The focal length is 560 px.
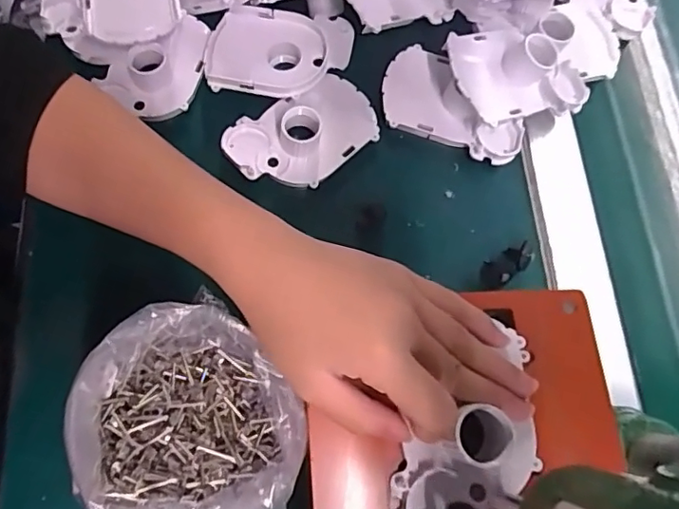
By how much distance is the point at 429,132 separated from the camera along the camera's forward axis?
1.297 feet

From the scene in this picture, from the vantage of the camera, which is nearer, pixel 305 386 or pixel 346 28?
pixel 305 386

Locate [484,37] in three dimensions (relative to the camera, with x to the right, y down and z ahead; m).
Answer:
(0.100, -0.151, 0.387)

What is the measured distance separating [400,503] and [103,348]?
6.17 inches

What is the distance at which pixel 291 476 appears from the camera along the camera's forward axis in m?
0.27

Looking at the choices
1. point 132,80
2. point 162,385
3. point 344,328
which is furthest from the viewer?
point 132,80

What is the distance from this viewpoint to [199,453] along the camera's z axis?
269 mm

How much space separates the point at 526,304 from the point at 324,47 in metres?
0.21

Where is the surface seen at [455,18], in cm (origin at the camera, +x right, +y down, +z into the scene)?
(8.6, -17.6, 41.2)

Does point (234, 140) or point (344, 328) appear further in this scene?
point (234, 140)

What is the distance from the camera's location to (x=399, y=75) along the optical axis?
15.82 inches

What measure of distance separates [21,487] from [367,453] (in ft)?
0.66

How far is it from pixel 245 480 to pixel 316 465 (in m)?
0.03

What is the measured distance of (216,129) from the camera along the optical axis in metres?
0.38

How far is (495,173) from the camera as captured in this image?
1.303 feet

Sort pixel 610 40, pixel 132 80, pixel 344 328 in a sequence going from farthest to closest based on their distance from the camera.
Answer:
pixel 610 40 > pixel 132 80 > pixel 344 328

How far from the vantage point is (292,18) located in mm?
383

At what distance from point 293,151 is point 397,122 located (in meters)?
0.08

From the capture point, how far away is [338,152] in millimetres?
383

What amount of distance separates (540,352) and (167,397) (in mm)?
190

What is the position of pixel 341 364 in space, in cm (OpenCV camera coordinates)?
(0.0, 4.7, 25.1)

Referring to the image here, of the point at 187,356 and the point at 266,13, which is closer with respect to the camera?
the point at 187,356

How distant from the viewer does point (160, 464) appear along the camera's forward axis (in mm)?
264
